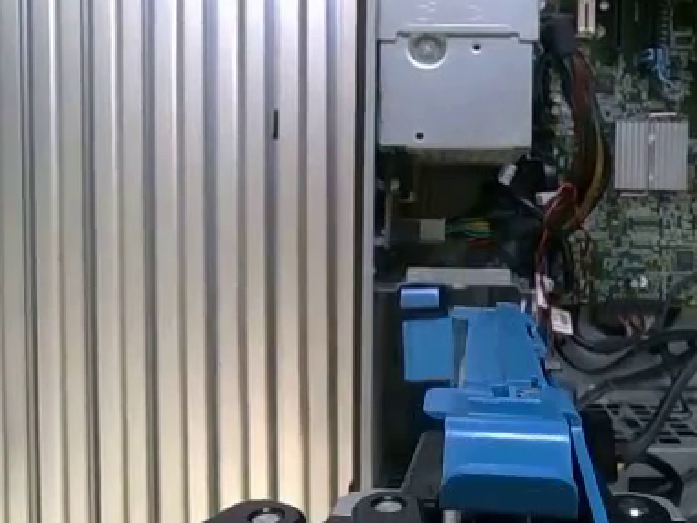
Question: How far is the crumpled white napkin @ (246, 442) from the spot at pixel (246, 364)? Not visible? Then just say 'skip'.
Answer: skip

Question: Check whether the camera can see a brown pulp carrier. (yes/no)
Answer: No

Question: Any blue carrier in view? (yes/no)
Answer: Yes

